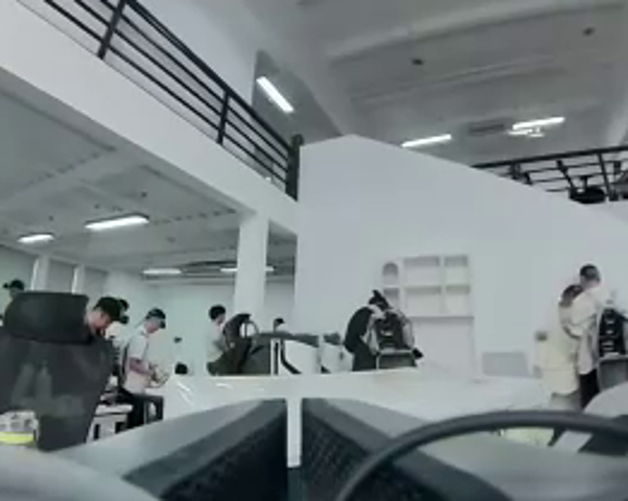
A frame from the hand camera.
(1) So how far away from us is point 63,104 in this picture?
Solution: It's about 195.0 centimeters away.
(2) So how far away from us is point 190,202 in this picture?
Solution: It's about 429.5 centimeters away.
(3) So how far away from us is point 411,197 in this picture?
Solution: It's about 416.6 centimeters away.
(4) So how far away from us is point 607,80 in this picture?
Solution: It's about 579.5 centimeters away.
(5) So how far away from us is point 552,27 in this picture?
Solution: It's about 500.4 centimeters away.
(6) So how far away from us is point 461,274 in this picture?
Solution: It's about 372.6 centimeters away.
